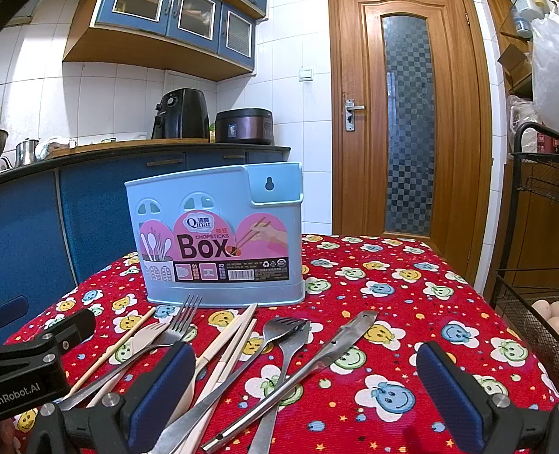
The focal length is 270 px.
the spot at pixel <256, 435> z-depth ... 0.118 meters.
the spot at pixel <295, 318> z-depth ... 0.241 meters.
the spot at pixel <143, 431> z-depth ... 0.054 meters.
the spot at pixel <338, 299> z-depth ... 0.271 meters.
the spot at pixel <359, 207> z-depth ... 1.423 meters.
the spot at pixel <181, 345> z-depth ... 0.096 meters.
